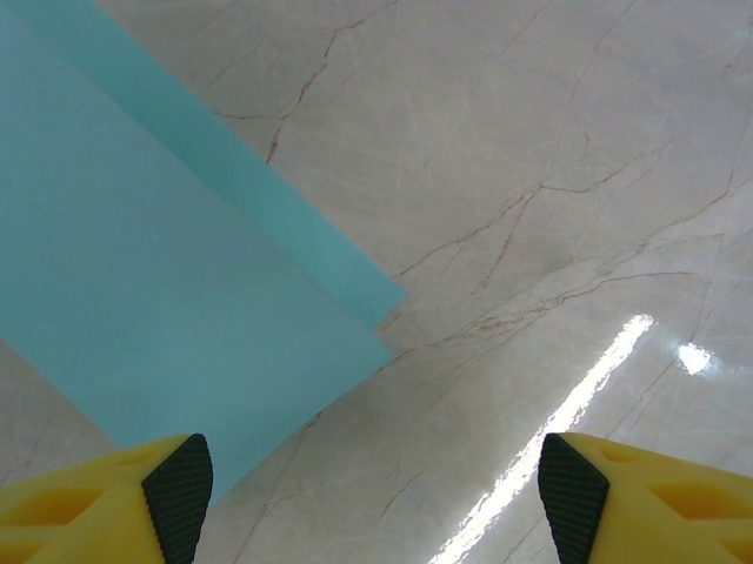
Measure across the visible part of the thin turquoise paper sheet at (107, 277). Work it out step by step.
True size ≈ 7.8 cm
Opposite edges: (30, 362), (198, 179)
Size in the image = sqrt((198 - 30)^2 + (362 - 179)^2) = 248 px
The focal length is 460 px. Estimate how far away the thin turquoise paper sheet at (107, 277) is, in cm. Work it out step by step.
Depth = focal length * true size / size in the image = 460 * 7.8 / 248 = 14.5 cm
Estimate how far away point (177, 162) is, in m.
0.149
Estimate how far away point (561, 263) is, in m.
0.150
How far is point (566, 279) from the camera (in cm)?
14.9
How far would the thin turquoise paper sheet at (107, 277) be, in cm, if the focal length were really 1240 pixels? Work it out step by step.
Depth = focal length * true size / size in the image = 1240 * 7.8 / 248 = 39.0 cm
